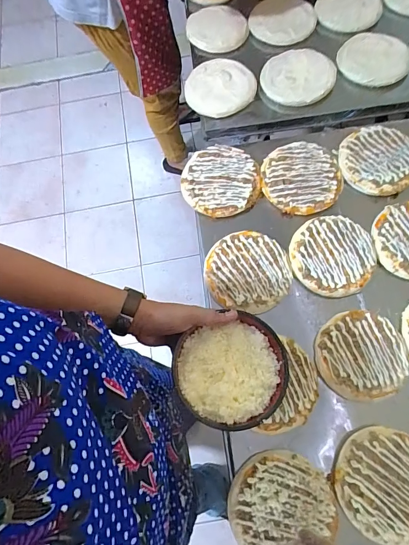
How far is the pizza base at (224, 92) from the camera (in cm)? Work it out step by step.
Edges: (184, 88), (257, 88)
Physical size ≈ 16.3 cm
Apparent size = 257 - 184 = 73 px
Focal length ≈ 360 px
Depth = focal length × physical size / apparent size = 360 × 16.3 / 73 = 80.4 cm
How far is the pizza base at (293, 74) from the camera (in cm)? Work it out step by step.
Edges: (259, 77), (336, 77)
Physical size ≈ 17.0 cm
Apparent size = 336 - 259 = 77 px
Depth = focal length × physical size / apparent size = 360 × 17.0 / 77 = 79.5 cm
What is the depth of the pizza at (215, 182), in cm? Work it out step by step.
Edges: (180, 182), (261, 182)
Physical size ≈ 15.8 cm
Apparent size = 261 - 180 = 81 px
Depth = focal length × physical size / apparent size = 360 × 15.8 / 81 = 70.2 cm
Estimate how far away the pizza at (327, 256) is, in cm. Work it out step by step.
Edges: (288, 256), (376, 256)
Physical size ≈ 15.8 cm
Apparent size = 376 - 288 = 88 px
Depth = focal length × physical size / apparent size = 360 × 15.8 / 88 = 64.6 cm
